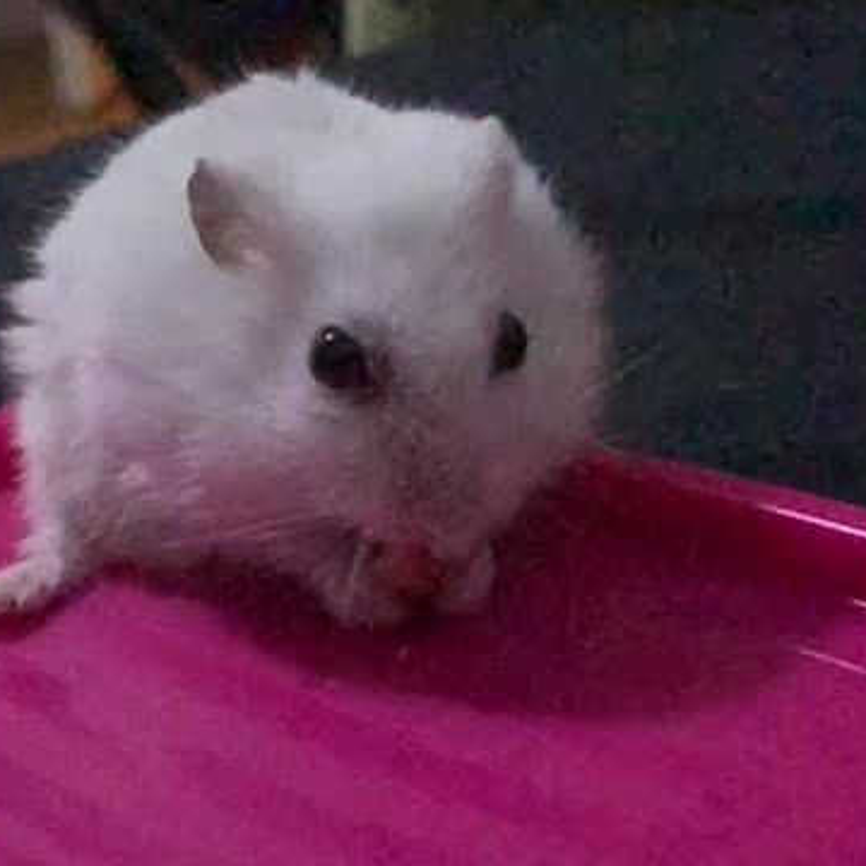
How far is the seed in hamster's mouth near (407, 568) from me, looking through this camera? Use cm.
approx. 36.7 cm
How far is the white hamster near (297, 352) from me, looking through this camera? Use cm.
approx. 35.2 cm
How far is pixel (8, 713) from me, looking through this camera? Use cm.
approx. 36.7 cm
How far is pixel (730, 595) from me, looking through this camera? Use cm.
approx. 38.9 cm
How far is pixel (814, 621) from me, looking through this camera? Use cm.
approx. 38.3 cm
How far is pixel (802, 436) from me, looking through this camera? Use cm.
approx. 43.5 cm
